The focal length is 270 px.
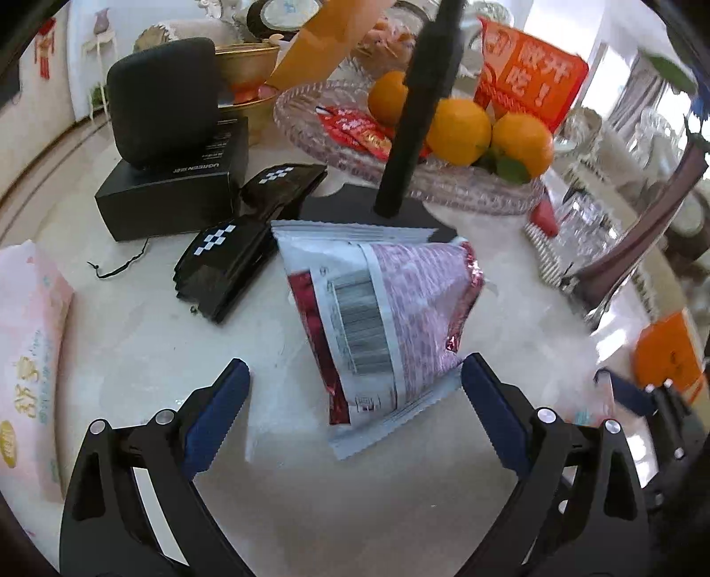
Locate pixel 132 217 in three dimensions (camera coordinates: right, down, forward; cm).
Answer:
(-14.2, -4.6, 12.7)

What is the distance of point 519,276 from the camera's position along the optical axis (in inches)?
7.39

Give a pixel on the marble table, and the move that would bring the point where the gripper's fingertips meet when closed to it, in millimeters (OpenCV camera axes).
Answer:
(132, 337), offset (-118, -9, -22)

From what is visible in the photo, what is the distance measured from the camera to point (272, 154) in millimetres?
222

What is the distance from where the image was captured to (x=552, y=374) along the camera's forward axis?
14.1cm

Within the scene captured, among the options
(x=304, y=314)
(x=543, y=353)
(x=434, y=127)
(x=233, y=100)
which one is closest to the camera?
(x=304, y=314)

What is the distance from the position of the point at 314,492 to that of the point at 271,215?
14.8cm

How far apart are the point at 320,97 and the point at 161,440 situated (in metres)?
0.337

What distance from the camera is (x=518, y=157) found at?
19.3 centimetres

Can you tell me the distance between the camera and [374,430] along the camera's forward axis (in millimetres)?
101

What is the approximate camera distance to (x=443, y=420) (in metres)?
0.118

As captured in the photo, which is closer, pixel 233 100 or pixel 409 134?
pixel 409 134

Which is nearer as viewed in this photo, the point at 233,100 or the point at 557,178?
the point at 233,100

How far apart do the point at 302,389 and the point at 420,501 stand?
77 mm

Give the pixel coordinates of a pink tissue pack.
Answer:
(26,346)

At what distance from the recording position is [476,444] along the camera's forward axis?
0.112 m

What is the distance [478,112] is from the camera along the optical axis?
193 mm

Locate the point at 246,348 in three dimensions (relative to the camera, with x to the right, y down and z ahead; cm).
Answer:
(-5.2, 2.9, 12.2)

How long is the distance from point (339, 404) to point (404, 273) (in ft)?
0.177
